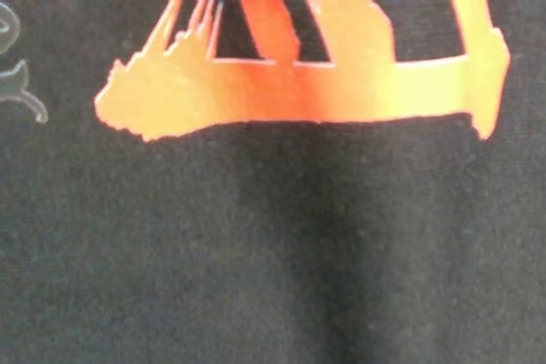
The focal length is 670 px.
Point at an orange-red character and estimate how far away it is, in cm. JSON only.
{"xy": [303, 78], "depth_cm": 9.8}
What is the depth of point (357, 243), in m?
0.109
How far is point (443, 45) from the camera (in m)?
0.098
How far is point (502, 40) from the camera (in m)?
0.100
